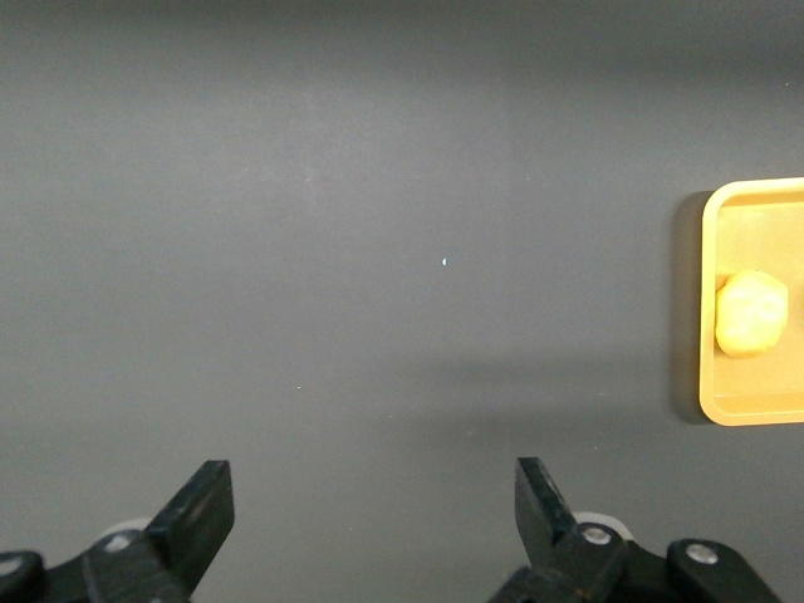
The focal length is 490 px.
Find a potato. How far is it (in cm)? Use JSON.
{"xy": [753, 313], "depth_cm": 49.6}
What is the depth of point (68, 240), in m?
0.540
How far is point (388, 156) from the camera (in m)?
0.526
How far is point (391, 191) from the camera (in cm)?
53.1
